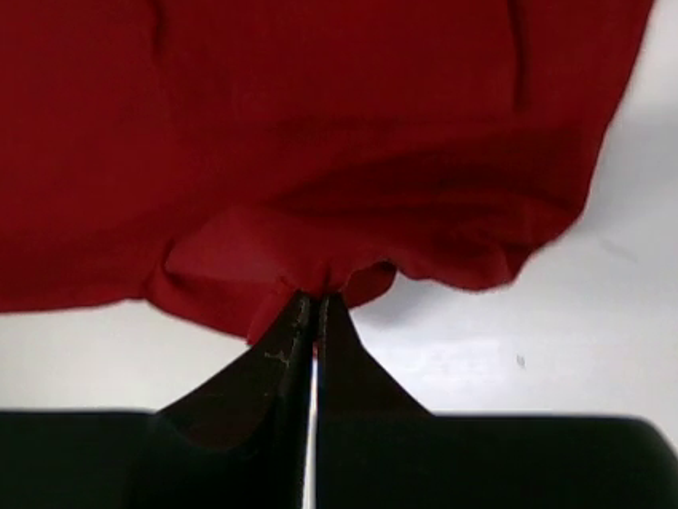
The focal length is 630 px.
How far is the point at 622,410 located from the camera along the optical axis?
0.300m

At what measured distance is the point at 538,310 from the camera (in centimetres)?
30.0

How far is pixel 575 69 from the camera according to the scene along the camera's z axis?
26.3cm

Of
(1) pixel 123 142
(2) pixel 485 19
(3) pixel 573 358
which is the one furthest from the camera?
(1) pixel 123 142

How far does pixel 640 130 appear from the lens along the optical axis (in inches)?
10.34

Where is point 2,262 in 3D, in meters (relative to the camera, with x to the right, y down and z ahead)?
(-0.222, 0.005, 0.413)

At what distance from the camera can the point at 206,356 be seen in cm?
38.0

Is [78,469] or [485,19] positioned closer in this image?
[78,469]

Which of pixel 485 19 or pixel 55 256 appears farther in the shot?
pixel 55 256

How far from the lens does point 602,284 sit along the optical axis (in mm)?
286

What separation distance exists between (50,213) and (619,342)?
33.0 centimetres

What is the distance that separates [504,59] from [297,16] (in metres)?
0.098

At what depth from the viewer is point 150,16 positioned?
317mm

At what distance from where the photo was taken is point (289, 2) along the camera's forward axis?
28.9 cm

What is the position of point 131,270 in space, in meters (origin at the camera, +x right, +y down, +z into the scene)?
(-0.124, 0.009, 0.374)

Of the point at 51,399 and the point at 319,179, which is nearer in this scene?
the point at 319,179

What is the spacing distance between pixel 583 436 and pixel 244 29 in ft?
0.977

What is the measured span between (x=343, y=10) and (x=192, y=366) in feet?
0.743

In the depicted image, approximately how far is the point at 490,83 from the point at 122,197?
8.52 inches

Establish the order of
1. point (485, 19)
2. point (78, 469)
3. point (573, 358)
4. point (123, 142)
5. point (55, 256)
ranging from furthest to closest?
1. point (55, 256)
2. point (123, 142)
3. point (573, 358)
4. point (485, 19)
5. point (78, 469)

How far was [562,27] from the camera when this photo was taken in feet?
0.851

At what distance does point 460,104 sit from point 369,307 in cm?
11.5

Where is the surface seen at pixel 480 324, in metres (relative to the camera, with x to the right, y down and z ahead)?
(0.071, 0.035, 0.313)
